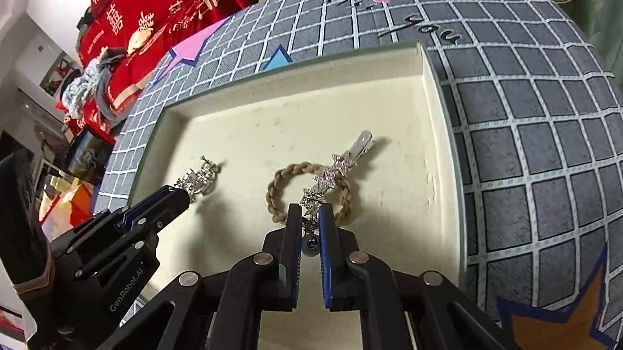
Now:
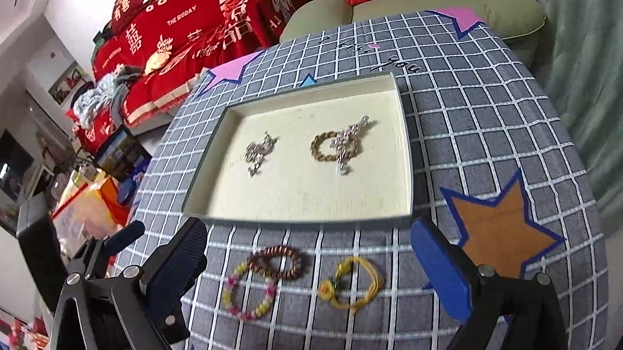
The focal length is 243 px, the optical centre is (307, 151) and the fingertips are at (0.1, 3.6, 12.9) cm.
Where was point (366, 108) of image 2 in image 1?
[370, 109]
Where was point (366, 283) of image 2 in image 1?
out of view
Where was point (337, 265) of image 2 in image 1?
out of view
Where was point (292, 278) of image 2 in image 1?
out of view
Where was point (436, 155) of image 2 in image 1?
[500, 227]
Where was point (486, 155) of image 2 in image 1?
[574, 224]
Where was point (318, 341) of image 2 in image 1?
out of view
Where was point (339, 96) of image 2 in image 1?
[323, 85]
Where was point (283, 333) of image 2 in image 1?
out of view
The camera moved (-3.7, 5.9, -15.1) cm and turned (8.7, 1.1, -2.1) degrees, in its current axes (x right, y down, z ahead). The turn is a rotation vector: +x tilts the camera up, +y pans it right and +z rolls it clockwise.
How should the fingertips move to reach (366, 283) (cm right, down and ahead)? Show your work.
Match in image 1: out of view, so can't triangulate
Depth by eye ≈ 19.8 cm
Right of the camera ≈ 5.5 cm
Down from the camera ≈ 12.3 cm
From the fingertips = (right, down, depth) - fingertips = (5.5, 12.3, 19.8) - (0.1, 3.6, 12.9) = (5.4, 8.7, 6.9) cm
Would the fingertips close on that exact spot? no
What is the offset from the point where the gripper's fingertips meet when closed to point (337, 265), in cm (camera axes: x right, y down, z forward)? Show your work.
Match in image 1: out of view, so can't triangulate
Depth by eye ≈ 21.8 cm
Right of the camera ≈ 2.9 cm
Down from the camera ≈ 11.2 cm
From the fingertips = (right, down, depth) - fingertips = (2.9, 11.2, 21.8) - (0.1, 3.6, 12.9) = (2.8, 7.6, 8.9) cm
Would the fingertips close on that exact spot? no
